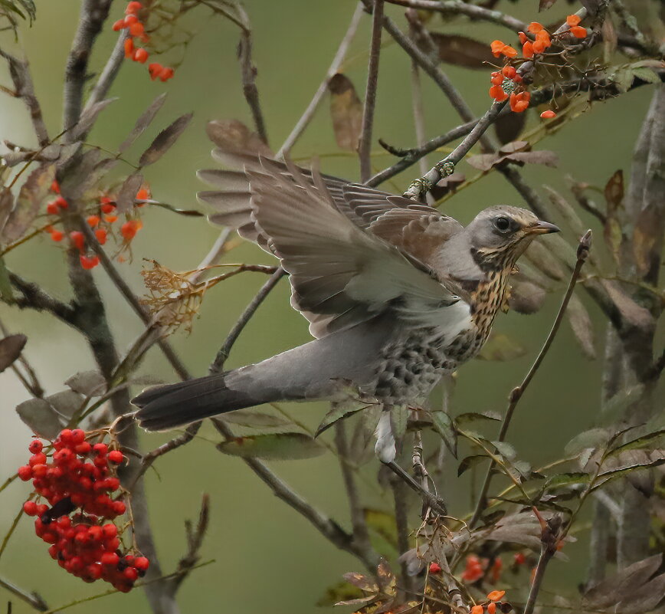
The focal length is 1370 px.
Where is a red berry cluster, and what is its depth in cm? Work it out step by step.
Pixel: (81, 508)
Edges: (55, 439), (118, 589)
Span in pixels = √((118 - 55)² + (589 - 439)²) = 163 px
Physical span ≈ 8.8 cm
Distance from the camera = focal length · physical span / span in pixels = 1370 · 8.8 / 163 = 74.0 cm
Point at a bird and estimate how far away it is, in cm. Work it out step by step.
Pixel: (355, 291)
Edges: (132, 402), (558, 230)
Span in pixels = √((558 - 132)² + (402 - 230)²) = 459 px
Physical span ≈ 26.7 cm
Distance from the camera = focal length · physical span / span in pixels = 1370 · 26.7 / 459 = 79.7 cm
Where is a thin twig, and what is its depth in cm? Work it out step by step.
Pixel: (533, 368)
Edges: (469, 524), (591, 232)
Span in pixels = √((591 - 469)² + (524 - 232)²) = 316 px
Physical span ≈ 15.3 cm
Distance from the camera = focal length · physical span / span in pixels = 1370 · 15.3 / 316 = 66.3 cm
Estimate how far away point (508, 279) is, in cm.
82.5
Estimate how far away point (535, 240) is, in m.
0.816
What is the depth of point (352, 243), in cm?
71.1
